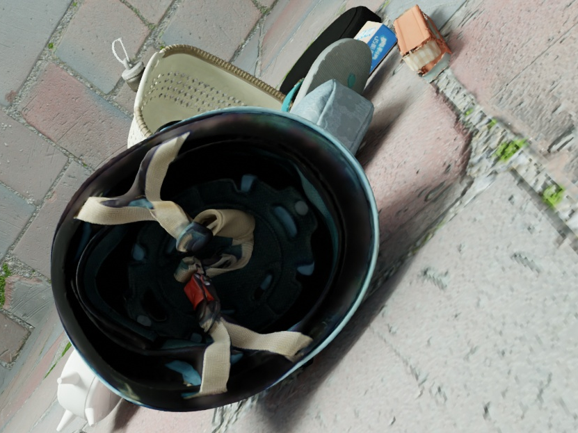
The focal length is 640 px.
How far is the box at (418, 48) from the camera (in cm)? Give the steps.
Endpoints: (400, 15), (439, 74)
True size ≈ 7.9 cm
Size in the image = √((439 − 400)² + (74 − 15)²) = 71 px
Distance = focal length × true size ÷ size in the image = 640 × 7.9 ÷ 71 = 71.2 cm
